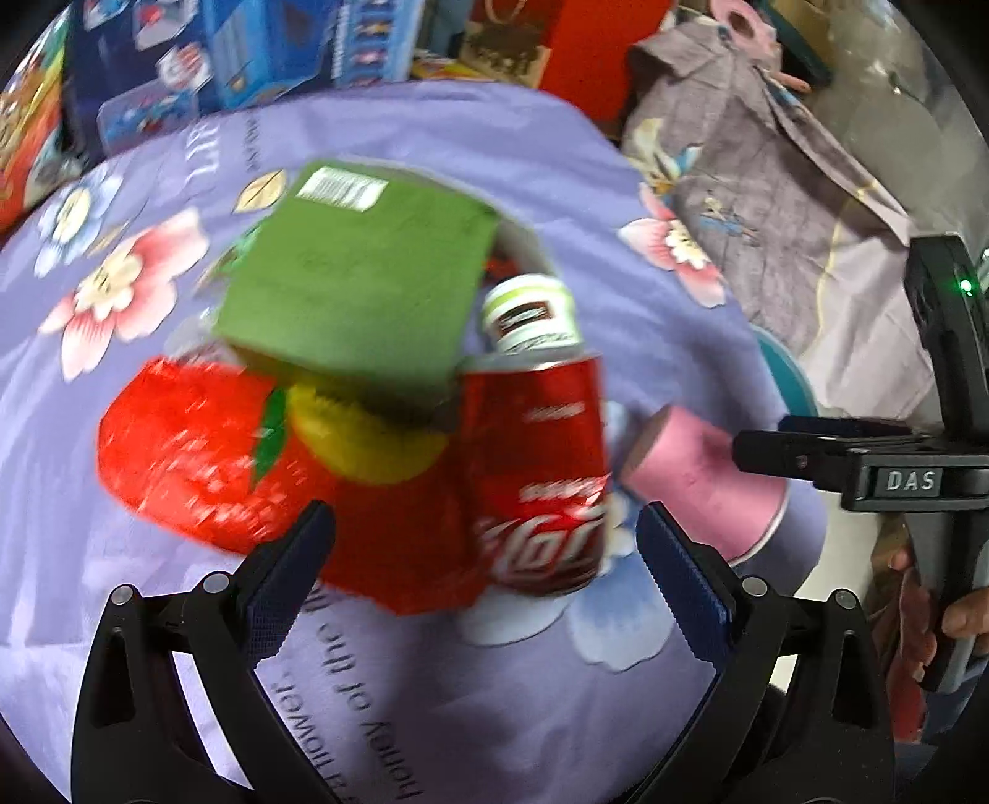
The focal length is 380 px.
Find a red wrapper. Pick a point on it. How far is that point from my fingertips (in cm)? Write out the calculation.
Where the fingertips would meet: at (483, 499), depth ≈ 13.1 cm
Red wrapper: at (530, 425), depth ≈ 12.8 cm
Forward = object depth - fingertip depth = 12.8 - 13.1 = -0.3 cm
Right of the fingertips ≈ 1.6 cm
Down from the fingertips ≈ -2.6 cm
Total distance = sqrt(forward^2 + right^2 + down^2) = sqrt((-0.3)^2 + 1.6^2 + (-2.6)^2) = 3.1 cm
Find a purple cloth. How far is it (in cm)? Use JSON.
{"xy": [513, 699], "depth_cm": 14.1}
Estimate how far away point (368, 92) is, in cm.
31.0
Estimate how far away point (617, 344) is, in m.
0.26
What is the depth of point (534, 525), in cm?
12.8
